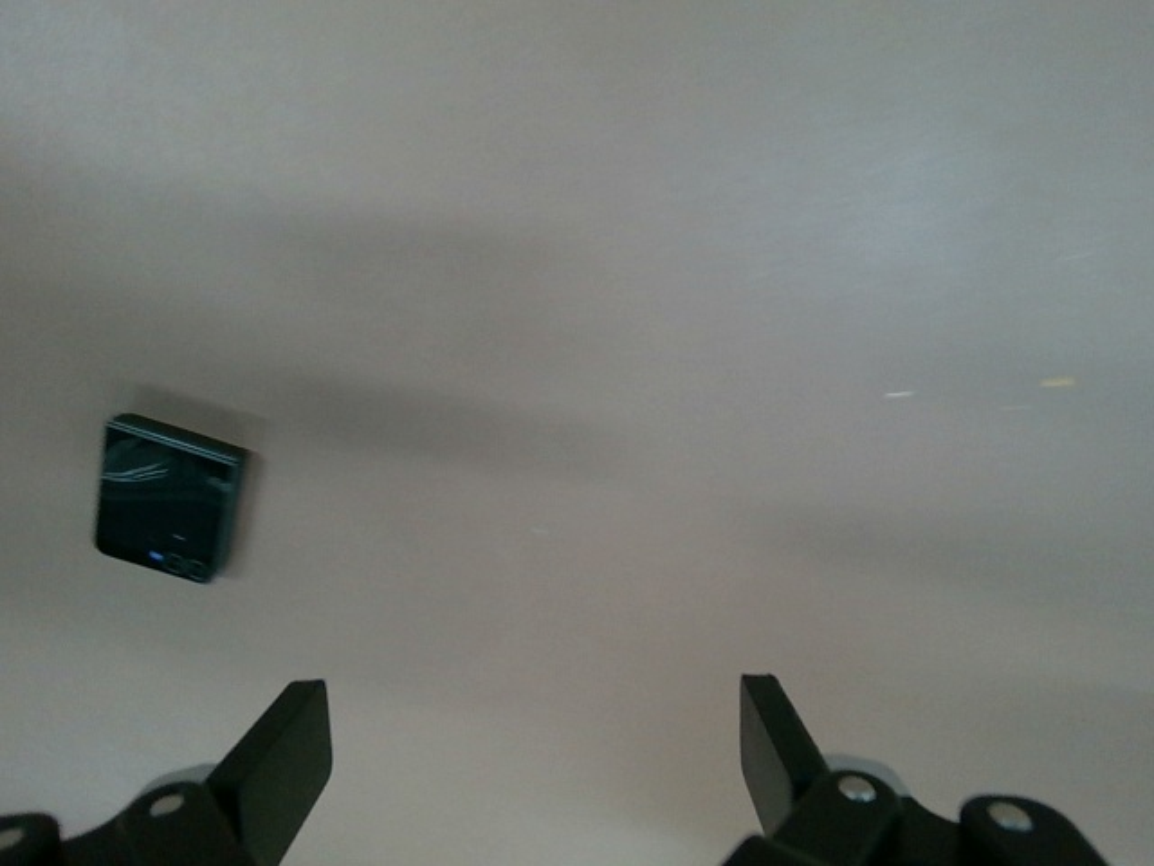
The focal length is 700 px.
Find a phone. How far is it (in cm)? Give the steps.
Pixel: (170, 498)
Endpoints: (99, 478), (236, 519)
Size in the image = √((236 − 99)² + (519 − 478)²) = 143 px
True size ≈ 7.6 cm
Depth = focal length × true size ÷ size in the image = 700 × 7.6 ÷ 143 = 37.2 cm
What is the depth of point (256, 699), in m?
0.44
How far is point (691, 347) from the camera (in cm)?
36.2
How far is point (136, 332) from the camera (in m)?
0.37
